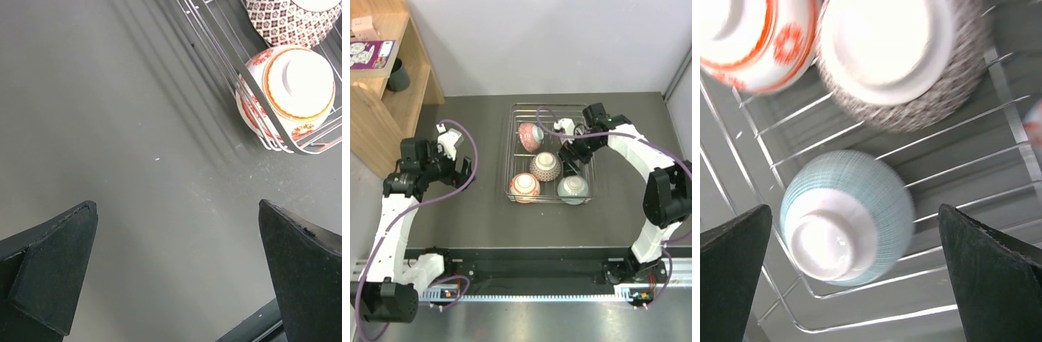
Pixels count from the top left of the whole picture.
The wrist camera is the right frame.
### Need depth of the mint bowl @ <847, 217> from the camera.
18.2 centimeters.

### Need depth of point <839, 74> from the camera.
15.9 centimeters.

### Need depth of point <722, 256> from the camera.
9.6 centimeters.

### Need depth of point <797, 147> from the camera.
26.3 centimeters.

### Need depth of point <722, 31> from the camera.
17.0 centimeters.

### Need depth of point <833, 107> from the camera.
24.5 centimeters.

